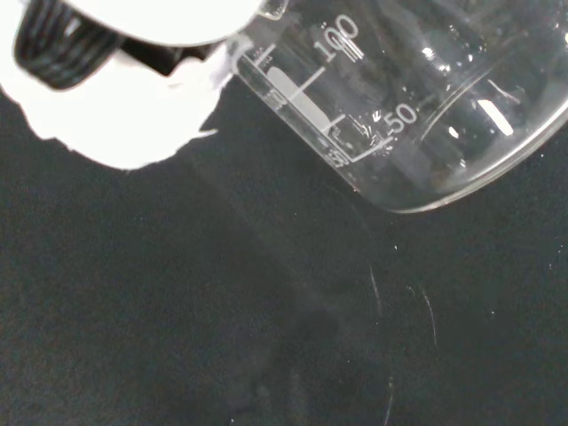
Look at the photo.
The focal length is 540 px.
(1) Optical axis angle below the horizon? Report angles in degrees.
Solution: about 69 deg
